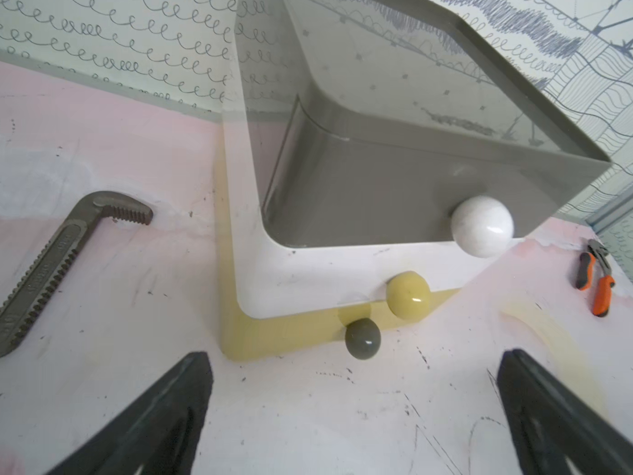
By how much should the gripper move forward to bring its tips level with the white knob in cm? No need to be exact. Write numbers in words.
Answer: Six centimetres.
Can you confirm the white knob lies to the right of the end effector? (Y/N)
Answer: Y.
From the end effector's own viewpoint, up or down to point at the white knob?
Answer: Up.
